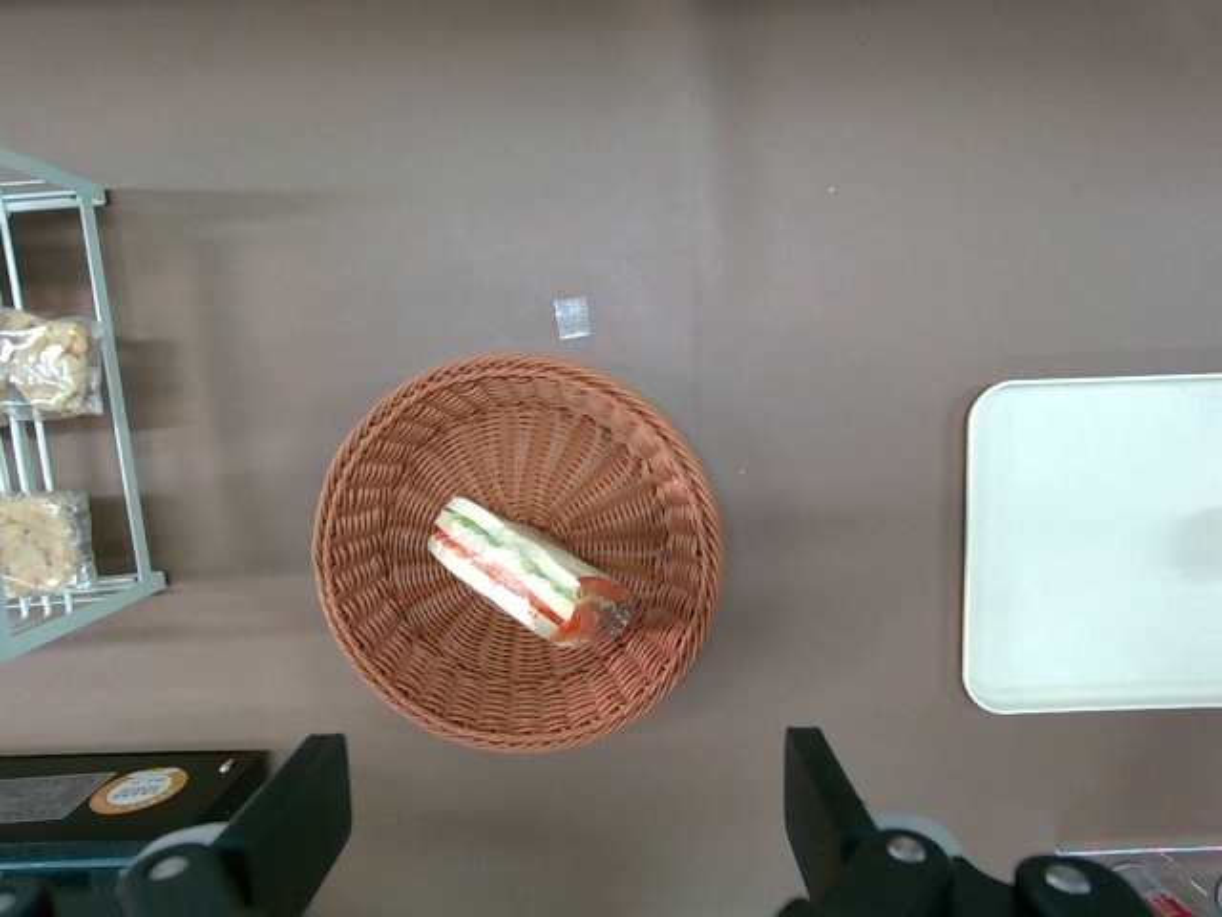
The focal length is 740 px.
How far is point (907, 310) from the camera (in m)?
0.563
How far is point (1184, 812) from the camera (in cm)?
60.4
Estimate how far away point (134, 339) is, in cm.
57.3
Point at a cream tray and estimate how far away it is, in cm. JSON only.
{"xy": [1089, 574], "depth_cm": 58.1}
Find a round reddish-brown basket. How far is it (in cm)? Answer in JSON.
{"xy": [382, 631], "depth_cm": 56.4}
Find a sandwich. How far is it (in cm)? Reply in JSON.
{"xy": [526, 572], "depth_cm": 48.7}
